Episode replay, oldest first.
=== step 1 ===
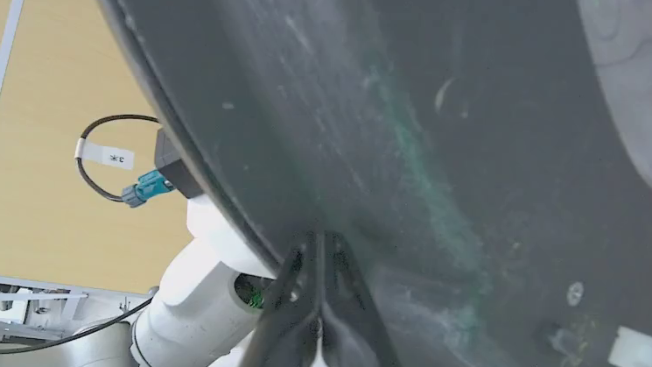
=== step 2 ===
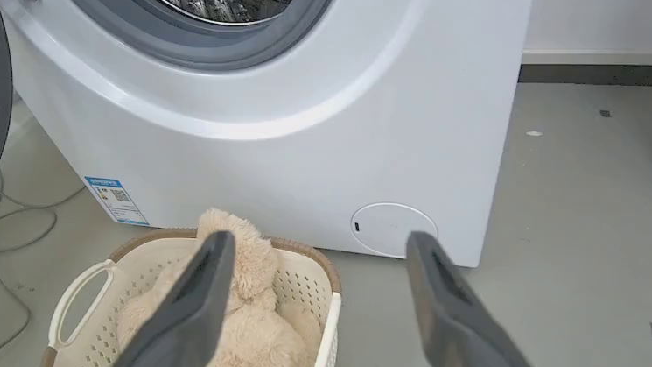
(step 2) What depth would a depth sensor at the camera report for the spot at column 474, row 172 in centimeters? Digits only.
46.2

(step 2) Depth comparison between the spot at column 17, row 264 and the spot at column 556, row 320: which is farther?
spot at column 17, row 264

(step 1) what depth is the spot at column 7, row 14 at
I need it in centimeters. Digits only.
99.4

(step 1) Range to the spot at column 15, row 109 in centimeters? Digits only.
98.2

